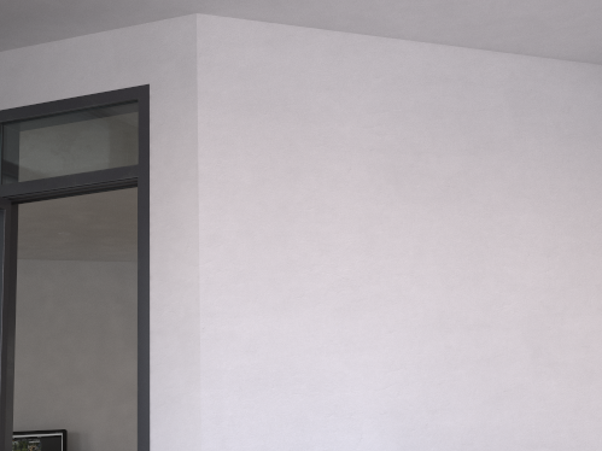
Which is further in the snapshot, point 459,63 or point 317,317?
point 459,63

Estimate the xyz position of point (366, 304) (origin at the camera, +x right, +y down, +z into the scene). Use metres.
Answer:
(0.30, 0.37, 4.96)

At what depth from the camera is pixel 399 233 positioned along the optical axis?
5.09 m

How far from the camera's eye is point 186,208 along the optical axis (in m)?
4.81

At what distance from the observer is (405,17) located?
5040 mm

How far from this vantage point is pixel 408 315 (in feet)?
16.5

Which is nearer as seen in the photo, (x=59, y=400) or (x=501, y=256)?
(x=501, y=256)

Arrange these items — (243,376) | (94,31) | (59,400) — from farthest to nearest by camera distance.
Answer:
(59,400)
(94,31)
(243,376)

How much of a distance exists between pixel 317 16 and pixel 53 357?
5.13 m

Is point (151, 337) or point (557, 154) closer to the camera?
point (151, 337)

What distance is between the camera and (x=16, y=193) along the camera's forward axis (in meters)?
5.22

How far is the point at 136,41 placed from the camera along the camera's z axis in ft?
16.7

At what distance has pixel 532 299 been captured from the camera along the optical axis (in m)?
5.28

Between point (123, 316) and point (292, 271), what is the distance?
192 inches

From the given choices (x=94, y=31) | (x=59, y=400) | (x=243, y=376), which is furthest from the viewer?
(x=59, y=400)

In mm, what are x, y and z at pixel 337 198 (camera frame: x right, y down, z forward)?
(171, -127, 5022)

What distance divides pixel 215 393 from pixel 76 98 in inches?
62.0

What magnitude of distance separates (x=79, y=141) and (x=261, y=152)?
0.88m

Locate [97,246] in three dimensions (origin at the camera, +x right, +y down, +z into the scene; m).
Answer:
(-1.62, 0.17, 8.84)

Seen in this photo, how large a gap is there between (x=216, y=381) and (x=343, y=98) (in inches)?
58.2

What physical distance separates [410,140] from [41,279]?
4.97m

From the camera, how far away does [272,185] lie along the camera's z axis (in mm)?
4925

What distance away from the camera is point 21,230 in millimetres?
8141
